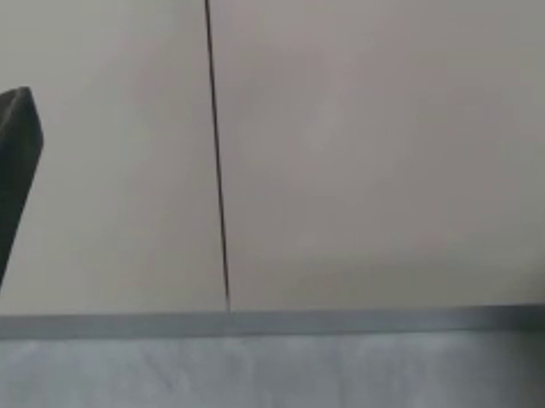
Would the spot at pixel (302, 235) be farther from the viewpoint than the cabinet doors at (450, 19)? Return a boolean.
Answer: true
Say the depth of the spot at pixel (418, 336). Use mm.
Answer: Maybe 898 mm.
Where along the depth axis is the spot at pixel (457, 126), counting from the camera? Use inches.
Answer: Close to 25.0 in.
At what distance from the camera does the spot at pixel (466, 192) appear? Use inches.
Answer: I'd estimate 27.2 in.
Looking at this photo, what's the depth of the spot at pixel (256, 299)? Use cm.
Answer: 78.7 cm.
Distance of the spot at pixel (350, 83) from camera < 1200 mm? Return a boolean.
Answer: true
